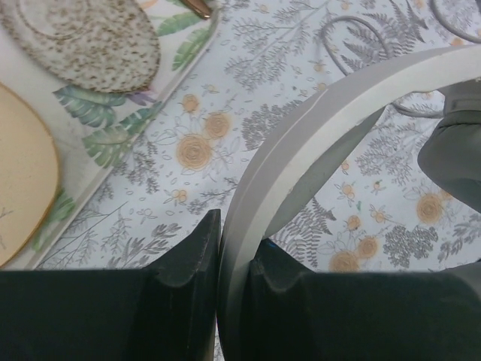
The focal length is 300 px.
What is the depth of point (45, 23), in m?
0.29
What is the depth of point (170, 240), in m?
0.34
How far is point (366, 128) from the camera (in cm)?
10.0
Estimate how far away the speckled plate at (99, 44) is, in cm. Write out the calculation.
True size ≈ 13.0 cm
Edge pixels: (21, 46), (158, 46)
Apparent size = 158 - 21 = 137 px
Depth = focal length · true size / apparent size = 300 · 13.0 / 137 = 28.5 cm
